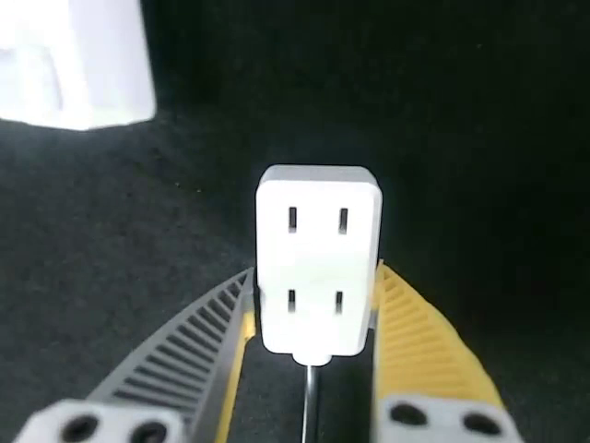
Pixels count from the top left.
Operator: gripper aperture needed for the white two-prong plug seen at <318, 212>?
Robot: around 1.2 in
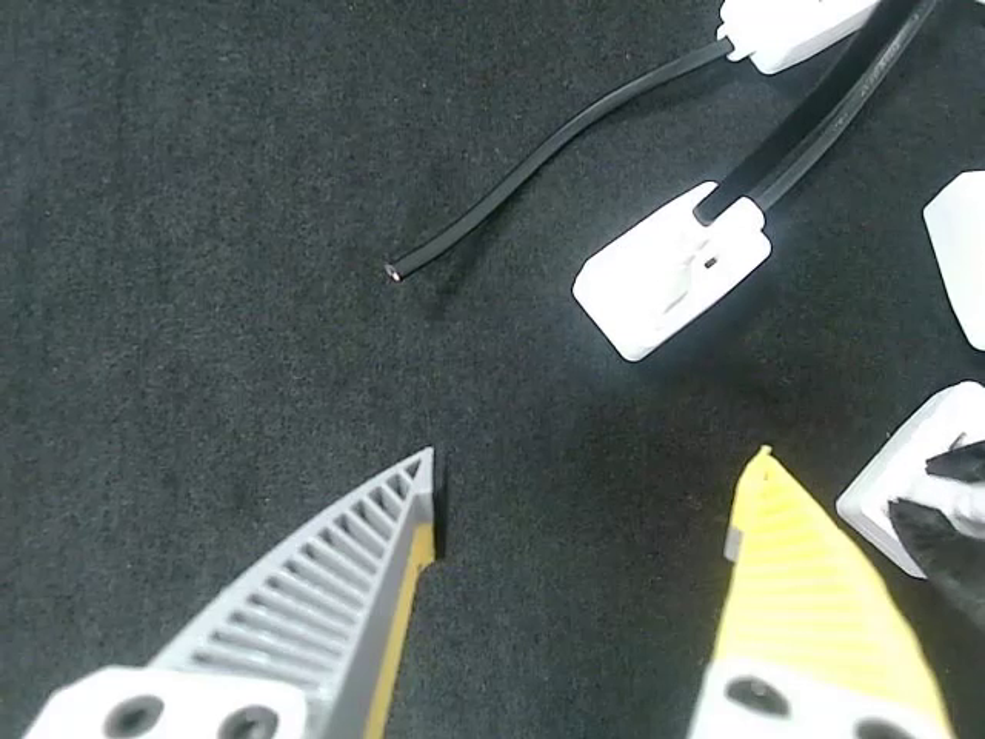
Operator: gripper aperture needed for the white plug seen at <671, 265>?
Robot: around 1.1 in
